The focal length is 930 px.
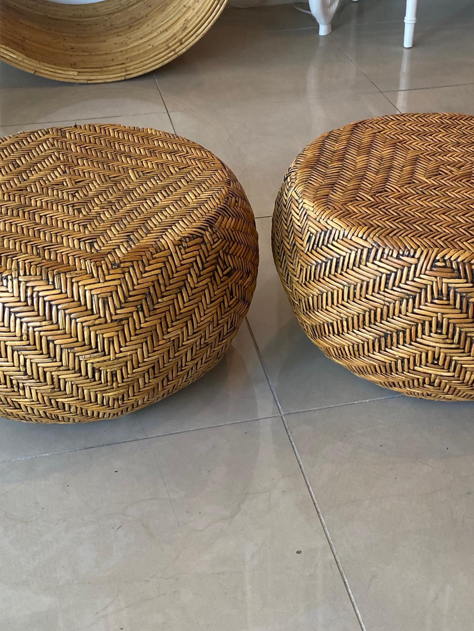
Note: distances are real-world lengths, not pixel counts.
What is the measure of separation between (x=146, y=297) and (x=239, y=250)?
19 centimetres

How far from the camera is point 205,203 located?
4.26 feet

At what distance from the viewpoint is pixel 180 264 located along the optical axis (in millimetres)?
1217

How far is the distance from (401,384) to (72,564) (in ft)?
1.61

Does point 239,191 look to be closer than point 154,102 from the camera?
Yes

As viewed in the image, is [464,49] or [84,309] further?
[464,49]

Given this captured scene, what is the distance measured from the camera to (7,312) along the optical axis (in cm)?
118

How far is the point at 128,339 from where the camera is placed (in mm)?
1200

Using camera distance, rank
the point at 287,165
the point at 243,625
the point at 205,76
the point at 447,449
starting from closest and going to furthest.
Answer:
the point at 243,625
the point at 447,449
the point at 287,165
the point at 205,76

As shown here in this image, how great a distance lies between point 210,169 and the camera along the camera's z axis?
4.59 ft

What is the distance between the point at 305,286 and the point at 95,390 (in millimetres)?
322

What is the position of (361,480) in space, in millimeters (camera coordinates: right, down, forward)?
(166, 217, 1272)

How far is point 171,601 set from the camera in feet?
3.69

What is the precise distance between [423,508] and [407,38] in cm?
177

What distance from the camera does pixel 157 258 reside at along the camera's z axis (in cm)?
120

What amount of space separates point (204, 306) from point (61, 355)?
0.20 m

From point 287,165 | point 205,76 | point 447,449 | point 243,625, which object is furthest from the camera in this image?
point 205,76

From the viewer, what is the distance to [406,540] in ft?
3.90

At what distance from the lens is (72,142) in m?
1.46

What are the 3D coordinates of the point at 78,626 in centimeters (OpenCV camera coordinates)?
(-18, 35, 110)

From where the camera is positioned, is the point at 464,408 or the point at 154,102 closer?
the point at 464,408

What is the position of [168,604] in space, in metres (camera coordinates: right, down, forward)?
(-0.08, 0.33, 1.12)

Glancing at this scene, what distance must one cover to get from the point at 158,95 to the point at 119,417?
1.22 meters
